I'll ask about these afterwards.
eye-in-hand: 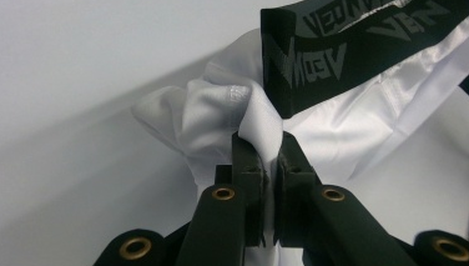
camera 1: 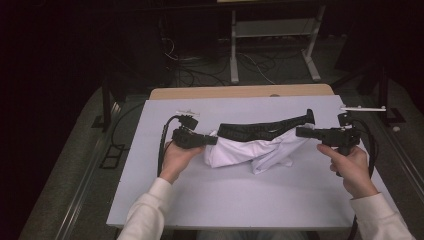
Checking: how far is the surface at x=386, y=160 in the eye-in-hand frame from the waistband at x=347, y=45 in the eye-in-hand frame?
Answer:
Roughly 9.0 inches
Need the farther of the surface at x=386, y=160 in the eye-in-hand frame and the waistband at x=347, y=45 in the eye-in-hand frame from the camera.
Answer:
The surface at x=386, y=160 in the eye-in-hand frame
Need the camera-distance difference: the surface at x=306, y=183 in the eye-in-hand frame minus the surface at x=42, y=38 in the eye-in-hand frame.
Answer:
Roughly -4.8 inches
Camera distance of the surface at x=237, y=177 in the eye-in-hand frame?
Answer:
Roughly 3.2 inches
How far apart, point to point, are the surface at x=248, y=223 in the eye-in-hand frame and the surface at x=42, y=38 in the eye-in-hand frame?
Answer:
Roughly 8.5 inches
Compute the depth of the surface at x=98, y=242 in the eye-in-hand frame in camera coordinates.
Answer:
Roughly 6.2 inches
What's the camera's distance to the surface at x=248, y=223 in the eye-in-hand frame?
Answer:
Roughly 3.2 inches
